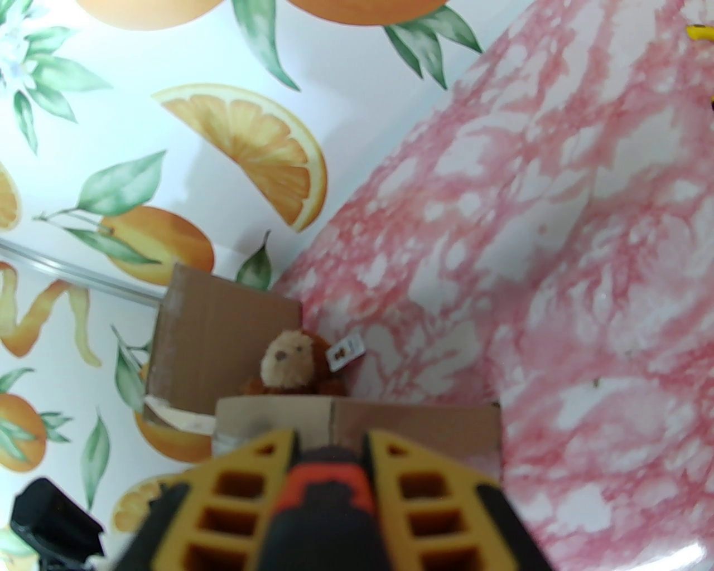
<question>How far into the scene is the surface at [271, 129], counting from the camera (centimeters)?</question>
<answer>52.0 centimeters</answer>
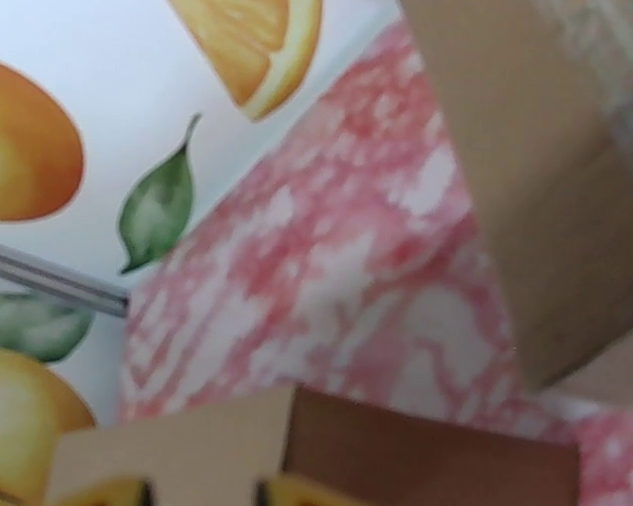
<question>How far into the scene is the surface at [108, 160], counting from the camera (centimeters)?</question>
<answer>68.5 centimeters</answer>
